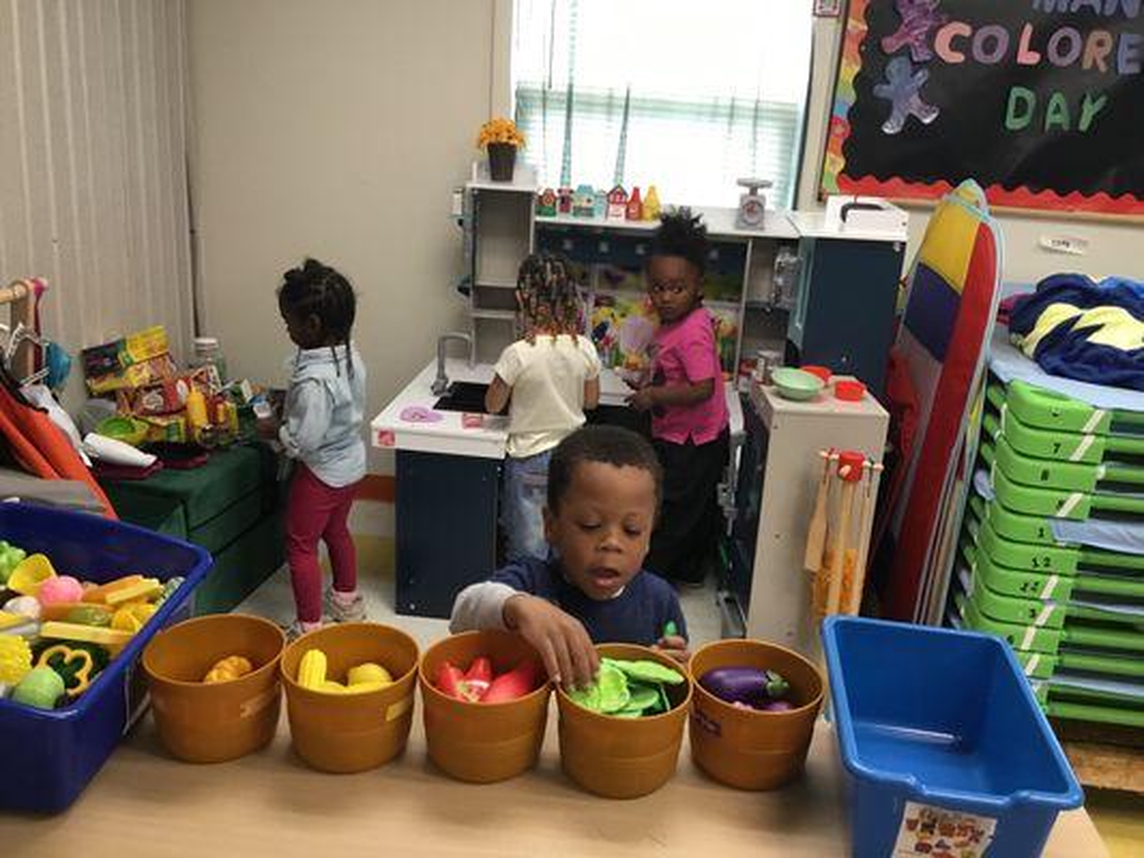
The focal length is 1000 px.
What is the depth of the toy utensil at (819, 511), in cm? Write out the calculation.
Opposite edges: (829, 449), (811, 574)
True size ≈ 31.3 cm
Apparent size = √((829 − 811)² + (574 − 449)²) = 126 px
Depth = focal length × true size / apparent size = 1000 × 31.3 / 126 = 248.4 cm
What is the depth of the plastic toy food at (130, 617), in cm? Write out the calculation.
Opposite edges: (111, 617), (151, 617)
True size ≈ 4.4 cm
Apparent size = 151 − 111 = 40 px
Depth = focal length × true size / apparent size = 1000 × 4.4 / 40 = 110.0 cm
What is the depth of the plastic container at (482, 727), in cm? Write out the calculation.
Opposite edges: (482, 631), (482, 784)
True size ≈ 15.7 cm
Apparent size = 784 − 631 = 153 px
Depth = focal length × true size / apparent size = 1000 × 15.7 / 153 = 102.6 cm
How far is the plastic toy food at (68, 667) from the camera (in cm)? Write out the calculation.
Opposite edges: (45, 647), (87, 688)
True size ≈ 6.1 cm
Apparent size = √((87 − 45)² + (688 − 647)²) = 59 px
Depth = focal length × true size / apparent size = 1000 × 6.1 / 59 = 103.4 cm
